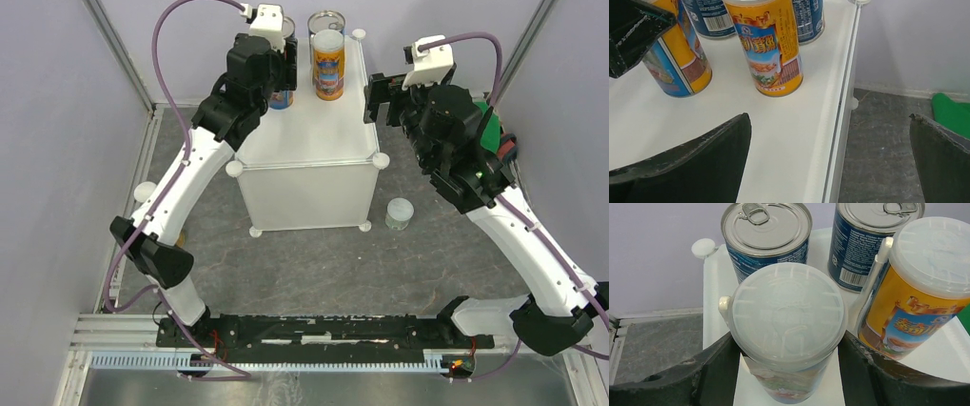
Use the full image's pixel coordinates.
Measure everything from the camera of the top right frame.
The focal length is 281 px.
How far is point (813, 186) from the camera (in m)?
0.27
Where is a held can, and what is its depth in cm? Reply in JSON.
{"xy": [668, 40], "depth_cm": 28.6}
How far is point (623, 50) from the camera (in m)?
0.22
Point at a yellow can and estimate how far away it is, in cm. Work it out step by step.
Pixel: (762, 26)
Opposite edges: (739, 38), (794, 16)
Size in the image = sqrt((794 - 739)^2 + (38 - 16)^2) = 59 px
True size: about 5.9 cm
Depth = focal length * true size / size in the image = 281 * 5.9 / 59 = 28.1 cm
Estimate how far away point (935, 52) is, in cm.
61.5
